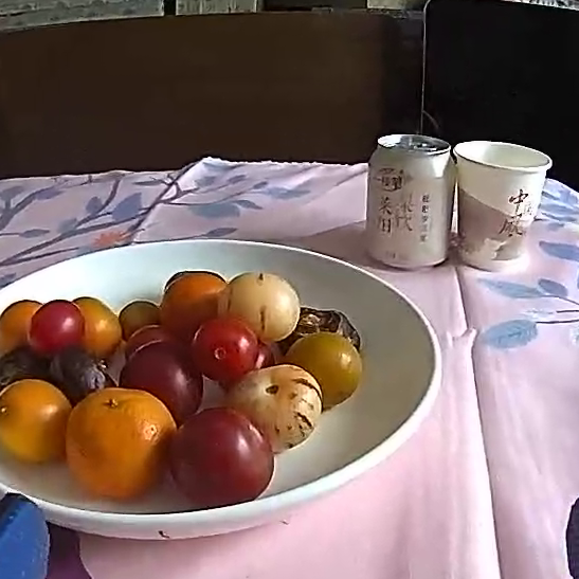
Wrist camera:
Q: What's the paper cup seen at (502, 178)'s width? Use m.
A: 0.059 m.
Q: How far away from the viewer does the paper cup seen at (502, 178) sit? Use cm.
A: 42.7 cm.
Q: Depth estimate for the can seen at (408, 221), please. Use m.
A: 0.453 m.
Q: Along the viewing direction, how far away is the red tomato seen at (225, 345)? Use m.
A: 0.296 m.
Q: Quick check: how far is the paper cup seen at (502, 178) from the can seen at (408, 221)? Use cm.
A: 7.3 cm.
